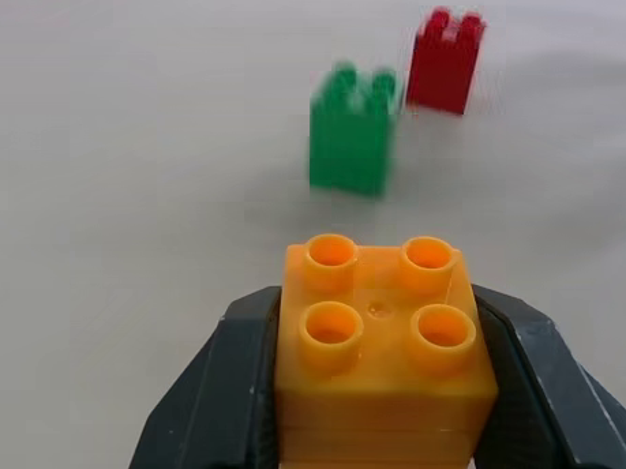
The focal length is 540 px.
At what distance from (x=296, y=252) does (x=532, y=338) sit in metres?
0.043

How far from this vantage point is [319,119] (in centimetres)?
20.6

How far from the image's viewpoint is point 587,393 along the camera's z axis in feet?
0.206

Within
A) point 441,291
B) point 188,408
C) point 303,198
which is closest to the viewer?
point 188,408

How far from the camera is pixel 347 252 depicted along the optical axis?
3.56 inches

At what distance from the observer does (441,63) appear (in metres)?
0.257

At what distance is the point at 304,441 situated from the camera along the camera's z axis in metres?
0.080

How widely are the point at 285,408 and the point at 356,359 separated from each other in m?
0.012

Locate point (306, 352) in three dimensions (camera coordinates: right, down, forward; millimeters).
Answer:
(-1, 17, 75)

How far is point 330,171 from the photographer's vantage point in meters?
0.222

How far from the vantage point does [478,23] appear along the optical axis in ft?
0.830

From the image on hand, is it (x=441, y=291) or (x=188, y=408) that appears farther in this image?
(x=441, y=291)

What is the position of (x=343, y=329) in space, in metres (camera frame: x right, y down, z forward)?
(0.004, 0.014, 0.080)

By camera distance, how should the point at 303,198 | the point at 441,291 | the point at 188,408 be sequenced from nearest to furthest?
1. the point at 188,408
2. the point at 441,291
3. the point at 303,198

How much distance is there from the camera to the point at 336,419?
76mm

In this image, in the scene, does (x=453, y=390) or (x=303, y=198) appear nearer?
(x=453, y=390)

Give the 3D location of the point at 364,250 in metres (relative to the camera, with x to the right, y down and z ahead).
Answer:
(0.009, 0.003, 0.096)

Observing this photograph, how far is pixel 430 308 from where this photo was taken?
0.258ft

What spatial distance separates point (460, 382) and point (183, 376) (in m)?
0.038

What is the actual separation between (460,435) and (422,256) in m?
0.030

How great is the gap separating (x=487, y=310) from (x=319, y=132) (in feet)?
0.451
